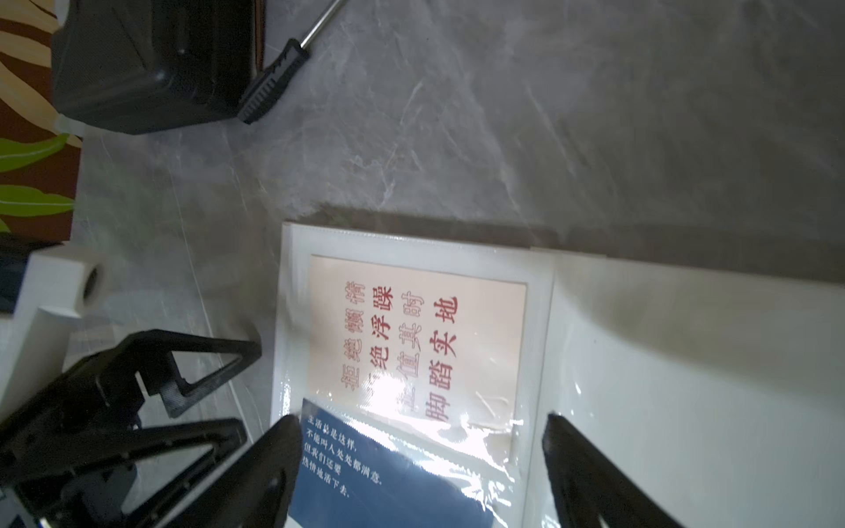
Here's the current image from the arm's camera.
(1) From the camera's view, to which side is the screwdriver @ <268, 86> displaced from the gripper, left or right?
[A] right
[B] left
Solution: B
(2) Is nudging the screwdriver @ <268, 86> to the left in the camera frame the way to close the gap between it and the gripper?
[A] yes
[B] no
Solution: B
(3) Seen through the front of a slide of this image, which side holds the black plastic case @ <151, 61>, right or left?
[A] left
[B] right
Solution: A
